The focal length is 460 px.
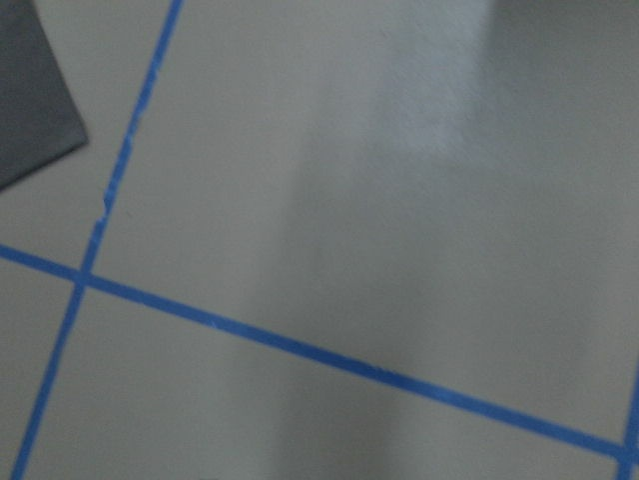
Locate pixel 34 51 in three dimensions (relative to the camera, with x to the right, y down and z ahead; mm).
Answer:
(-247, -161, 397)

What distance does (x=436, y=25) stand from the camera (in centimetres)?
35.9

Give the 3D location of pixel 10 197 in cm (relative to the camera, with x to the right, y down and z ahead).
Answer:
(-25.6, -3.4, 37.9)

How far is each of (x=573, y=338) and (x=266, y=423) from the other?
0.732 feet

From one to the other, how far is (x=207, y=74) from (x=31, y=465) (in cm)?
33.1

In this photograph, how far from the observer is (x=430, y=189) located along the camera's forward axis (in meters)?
0.342

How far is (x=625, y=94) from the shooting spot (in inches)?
13.22

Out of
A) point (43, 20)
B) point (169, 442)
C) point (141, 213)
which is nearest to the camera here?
point (169, 442)

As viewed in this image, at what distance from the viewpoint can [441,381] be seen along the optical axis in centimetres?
32.2

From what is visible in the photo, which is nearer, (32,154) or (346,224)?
(346,224)

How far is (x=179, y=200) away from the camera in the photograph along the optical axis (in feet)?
1.190

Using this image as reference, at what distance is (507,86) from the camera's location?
0.346 meters

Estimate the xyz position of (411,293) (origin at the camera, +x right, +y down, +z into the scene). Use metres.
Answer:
(0.066, 0.040, 0.333)

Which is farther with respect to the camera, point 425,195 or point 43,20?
point 43,20

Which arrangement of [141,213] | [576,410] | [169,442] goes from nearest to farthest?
[576,410] → [169,442] → [141,213]

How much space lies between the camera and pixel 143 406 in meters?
0.343

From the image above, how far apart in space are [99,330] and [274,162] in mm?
186

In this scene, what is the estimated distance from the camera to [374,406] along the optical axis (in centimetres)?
32.5

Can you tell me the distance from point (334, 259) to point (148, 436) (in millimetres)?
189

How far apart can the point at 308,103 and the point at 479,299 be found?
0.196 metres

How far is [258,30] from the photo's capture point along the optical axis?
0.377 meters

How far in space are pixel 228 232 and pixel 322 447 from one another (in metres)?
0.171
